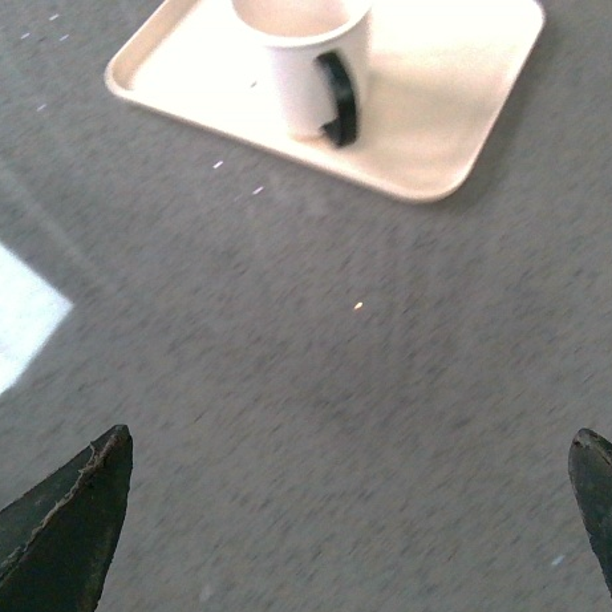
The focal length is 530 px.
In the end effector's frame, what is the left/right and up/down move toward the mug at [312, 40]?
6 mm to the left; 60 mm up
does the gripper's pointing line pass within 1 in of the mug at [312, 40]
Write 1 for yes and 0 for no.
0
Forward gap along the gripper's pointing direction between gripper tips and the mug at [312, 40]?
about 271 mm
